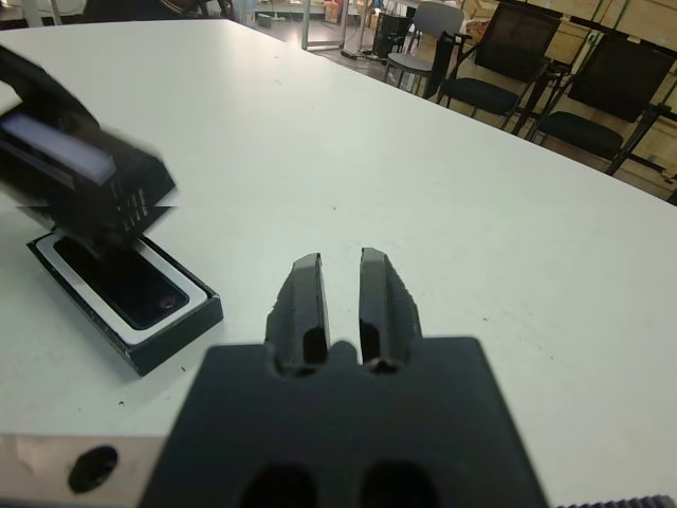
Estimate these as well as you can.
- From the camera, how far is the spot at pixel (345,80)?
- Around 57 centimetres.
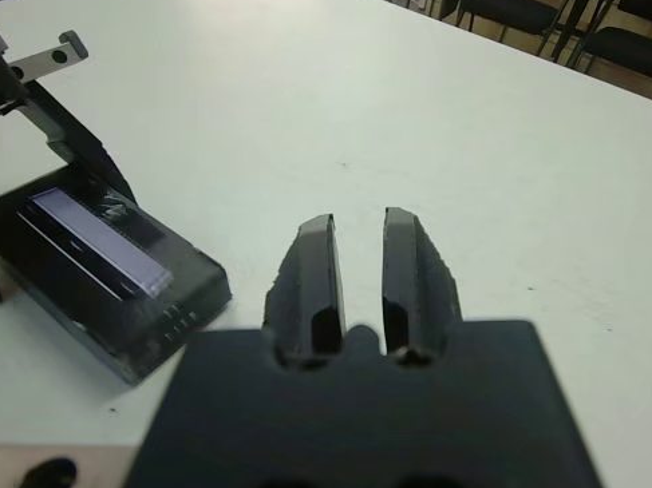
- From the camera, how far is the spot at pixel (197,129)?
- Around 31 centimetres.
